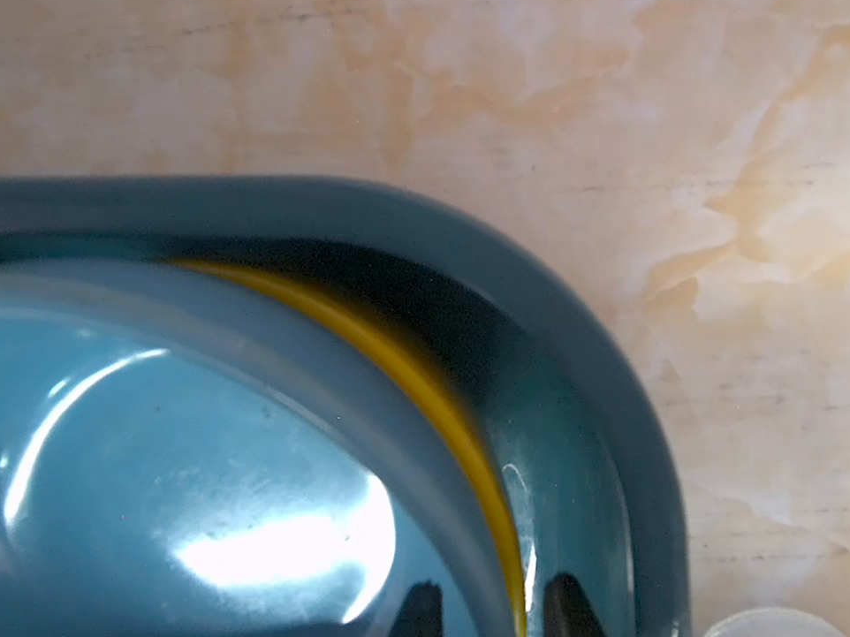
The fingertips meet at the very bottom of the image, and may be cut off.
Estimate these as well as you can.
Q: Say whether the blue bowl seen at (64, 512) is less than 5 centimetres from the pincer tips. Return a boolean.
A: false
